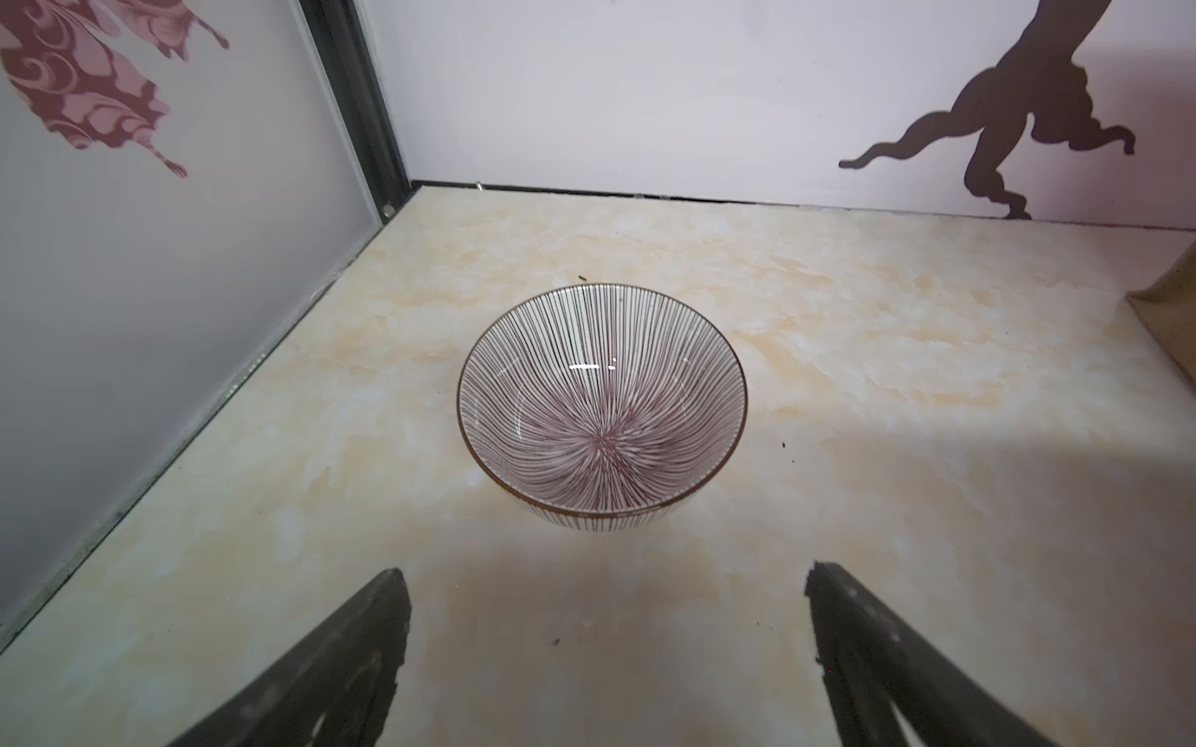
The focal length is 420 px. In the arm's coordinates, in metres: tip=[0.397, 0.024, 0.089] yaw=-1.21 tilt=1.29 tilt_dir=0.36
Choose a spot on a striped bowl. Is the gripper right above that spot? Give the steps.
Striped bowl: pixel (601, 408)
Spot straight below the gripper: (601, 681)
Gap right in the picture ~ 0.000 m
Gap up in the picture ~ 0.101 m
Picture right, in the arm's axes = (cos(yaw), sin(yaw)) = (cos(-1.21), sin(-1.21)) = (0.353, -0.936)
Picture up, in the arm's axes = (-sin(yaw), cos(yaw)) = (0.936, 0.353)
Move = gap right * picture right + gap up * picture up = 0.000 * (0.353, -0.936) + 0.101 * (0.936, 0.353) = (0.095, 0.036) m
Target = tip + move = (0.397, 0.024) + (0.095, 0.036) = (0.492, 0.060) m
Distance to move = sqrt(0.095**2 + 0.036**2) = 0.102 m
Lined up (within 0.02 m)? 0.102 >= 0.02, so no
